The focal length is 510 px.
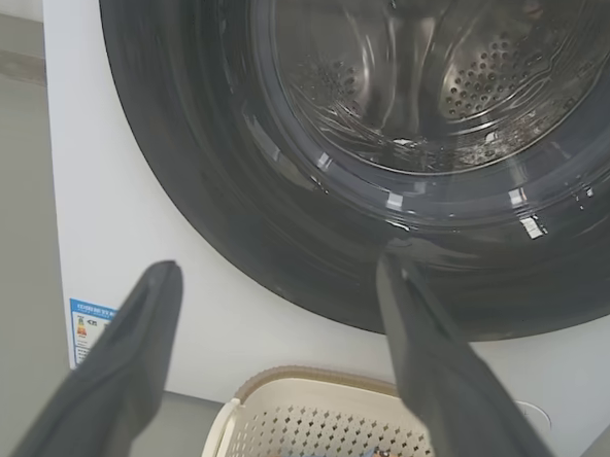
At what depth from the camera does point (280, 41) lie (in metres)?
0.385

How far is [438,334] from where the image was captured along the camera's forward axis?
0.083 metres

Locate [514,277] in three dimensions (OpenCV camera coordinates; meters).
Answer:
(0.169, 0.040, 0.414)

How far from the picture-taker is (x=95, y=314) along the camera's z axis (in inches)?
20.67

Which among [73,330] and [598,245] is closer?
[598,245]

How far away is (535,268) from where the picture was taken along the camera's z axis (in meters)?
0.410

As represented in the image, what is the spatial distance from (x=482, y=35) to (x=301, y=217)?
7.83 inches

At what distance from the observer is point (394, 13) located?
38.3 centimetres

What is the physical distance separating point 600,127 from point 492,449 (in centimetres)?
40.9

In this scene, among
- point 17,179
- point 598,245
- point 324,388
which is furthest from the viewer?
point 17,179

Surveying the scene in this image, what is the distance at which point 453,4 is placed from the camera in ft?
1.234

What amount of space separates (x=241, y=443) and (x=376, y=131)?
319 mm

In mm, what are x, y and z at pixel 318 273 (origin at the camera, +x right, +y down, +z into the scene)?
(11, 38, 428)

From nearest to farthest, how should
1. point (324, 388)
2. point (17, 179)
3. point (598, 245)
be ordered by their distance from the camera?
1. point (598, 245)
2. point (324, 388)
3. point (17, 179)

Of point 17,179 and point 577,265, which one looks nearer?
point 577,265

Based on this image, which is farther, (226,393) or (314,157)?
(226,393)

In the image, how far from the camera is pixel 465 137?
430 millimetres

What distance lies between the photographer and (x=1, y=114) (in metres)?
1.096

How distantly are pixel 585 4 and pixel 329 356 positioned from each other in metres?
0.380

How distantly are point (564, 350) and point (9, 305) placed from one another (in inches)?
26.39

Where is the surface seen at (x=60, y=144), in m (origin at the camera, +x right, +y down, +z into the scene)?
(-0.207, -0.070, 0.421)

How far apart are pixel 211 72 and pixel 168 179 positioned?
9.0cm

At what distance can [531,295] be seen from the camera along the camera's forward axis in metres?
0.413
